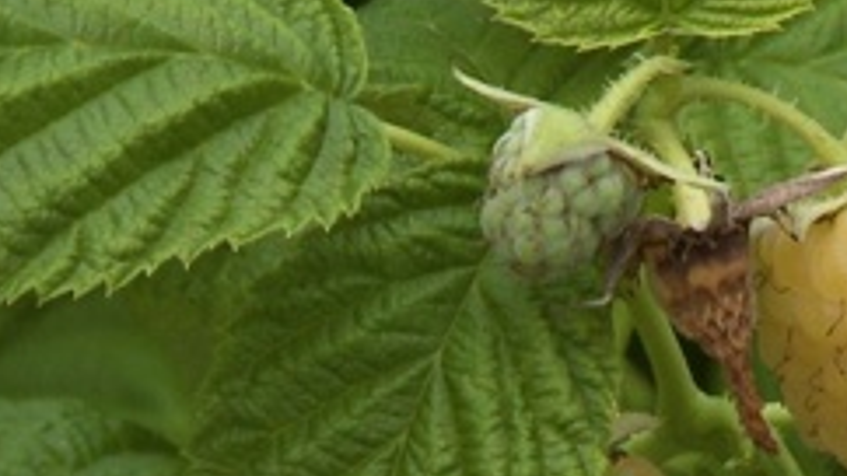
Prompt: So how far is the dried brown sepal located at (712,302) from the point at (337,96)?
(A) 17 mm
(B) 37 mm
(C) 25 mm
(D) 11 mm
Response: (B)

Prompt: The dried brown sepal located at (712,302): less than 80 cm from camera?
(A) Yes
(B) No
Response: (A)

